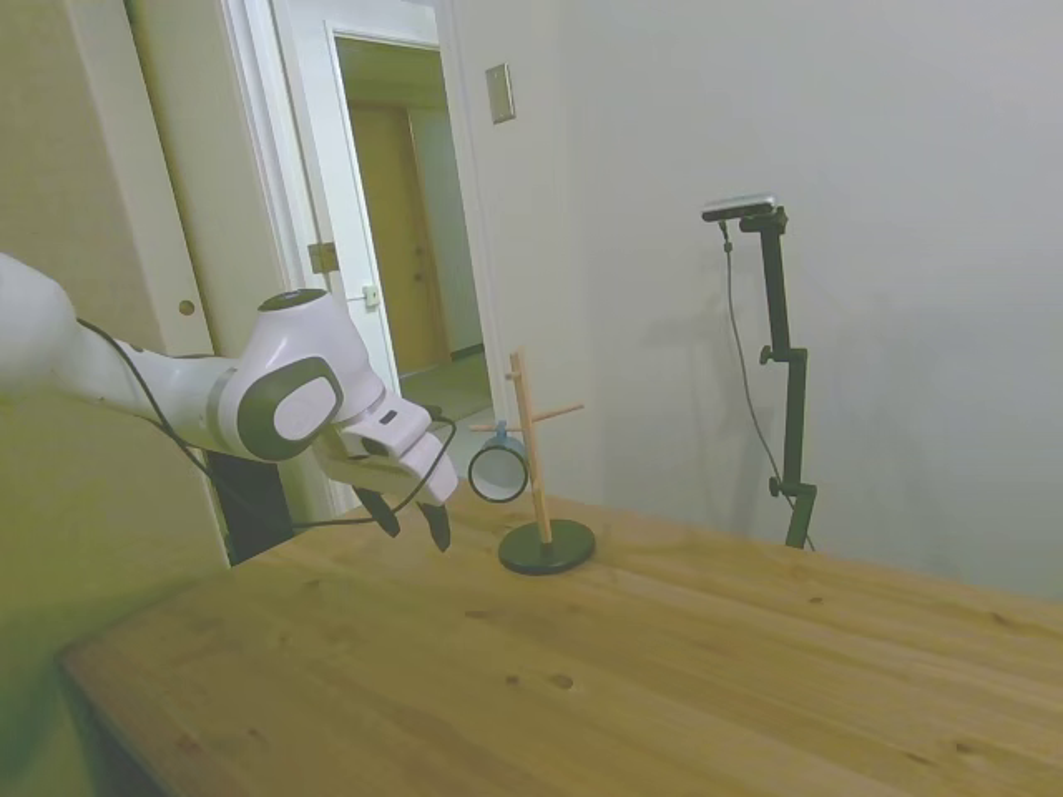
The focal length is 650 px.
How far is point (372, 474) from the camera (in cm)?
75.1
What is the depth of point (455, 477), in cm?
72.3
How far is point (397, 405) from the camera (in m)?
0.707
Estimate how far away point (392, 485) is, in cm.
74.3
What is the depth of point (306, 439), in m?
0.609
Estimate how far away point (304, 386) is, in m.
0.602
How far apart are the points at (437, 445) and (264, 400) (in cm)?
19.1
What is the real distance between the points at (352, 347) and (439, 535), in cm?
25.6
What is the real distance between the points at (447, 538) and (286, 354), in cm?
31.2
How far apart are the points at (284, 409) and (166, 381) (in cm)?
13.5
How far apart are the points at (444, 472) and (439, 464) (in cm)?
1.2
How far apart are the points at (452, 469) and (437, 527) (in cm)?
9.6
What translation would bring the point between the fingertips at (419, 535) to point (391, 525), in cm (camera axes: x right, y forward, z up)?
-3.9, 1.2, 1.0
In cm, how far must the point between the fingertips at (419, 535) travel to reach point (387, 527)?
4.3
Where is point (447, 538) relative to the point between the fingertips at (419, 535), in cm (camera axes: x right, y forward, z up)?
4.0, -2.9, 0.2
